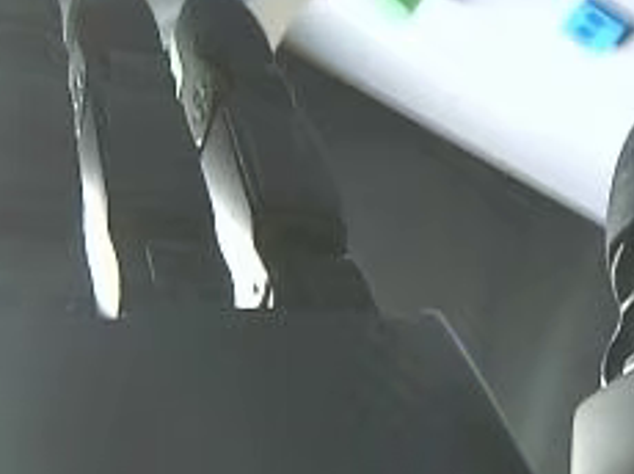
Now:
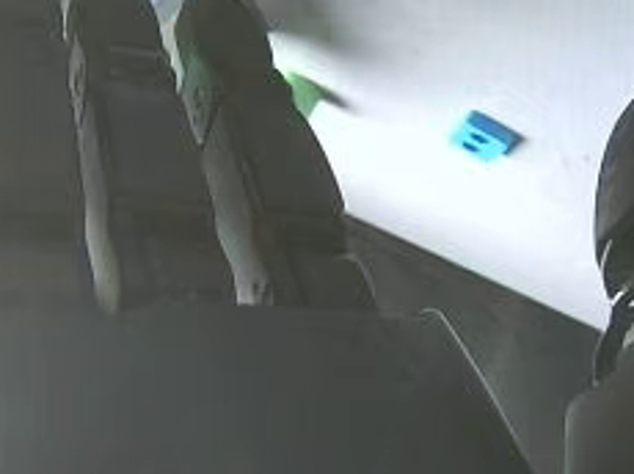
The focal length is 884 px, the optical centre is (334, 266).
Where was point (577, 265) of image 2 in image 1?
out of view
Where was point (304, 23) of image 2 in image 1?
out of view
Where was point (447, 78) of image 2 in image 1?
out of view
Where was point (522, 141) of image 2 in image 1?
out of view
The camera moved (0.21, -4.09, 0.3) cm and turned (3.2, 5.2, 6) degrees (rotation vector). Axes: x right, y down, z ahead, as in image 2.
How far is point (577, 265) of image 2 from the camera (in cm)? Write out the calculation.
Match in image 1: out of view, so can't triangulate
Estimated depth ≈ 59.5 cm
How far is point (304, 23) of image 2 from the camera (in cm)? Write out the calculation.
Match in image 1: out of view, so can't triangulate
Estimated depth ≈ 41.9 cm
